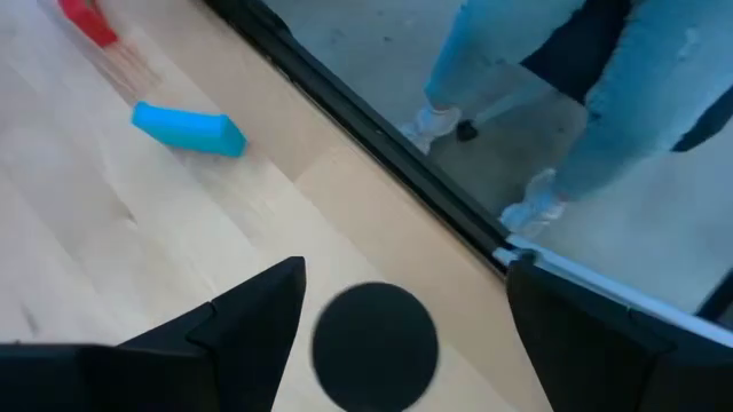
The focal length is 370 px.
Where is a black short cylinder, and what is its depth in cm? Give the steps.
Pixel: (375, 346)
Opposite edges: (312, 347), (438, 347)
Size in pixels = 438 - 312 = 126 px
True size ~ 4.4 cm
Distance from the camera = focal length * true size / size in pixels = 370 * 4.4 / 126 = 12.9 cm
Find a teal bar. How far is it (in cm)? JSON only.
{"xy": [188, 126], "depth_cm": 22.8}
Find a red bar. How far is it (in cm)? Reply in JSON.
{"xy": [85, 21], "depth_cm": 26.9}
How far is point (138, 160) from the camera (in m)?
0.263
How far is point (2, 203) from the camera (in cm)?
26.0
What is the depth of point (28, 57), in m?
0.292
